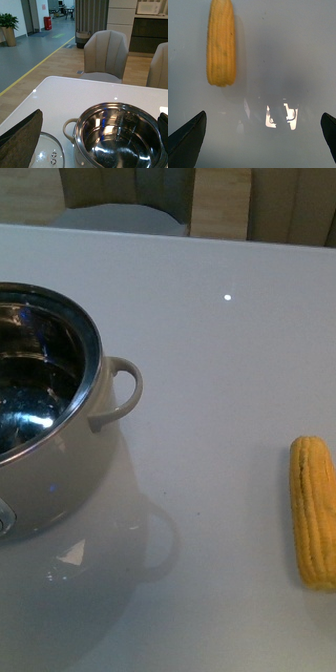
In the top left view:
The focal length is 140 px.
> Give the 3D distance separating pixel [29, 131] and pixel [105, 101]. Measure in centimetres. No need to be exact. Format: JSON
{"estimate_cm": 63}
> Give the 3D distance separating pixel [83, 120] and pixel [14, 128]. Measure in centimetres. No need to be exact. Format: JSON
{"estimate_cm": 33}
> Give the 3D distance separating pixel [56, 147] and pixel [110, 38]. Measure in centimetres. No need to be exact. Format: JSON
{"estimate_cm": 108}
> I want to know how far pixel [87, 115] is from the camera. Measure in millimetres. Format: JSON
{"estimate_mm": 410}
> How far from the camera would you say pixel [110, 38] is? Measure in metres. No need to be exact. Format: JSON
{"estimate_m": 1.28}
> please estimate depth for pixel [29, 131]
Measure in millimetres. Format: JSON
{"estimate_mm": 80}
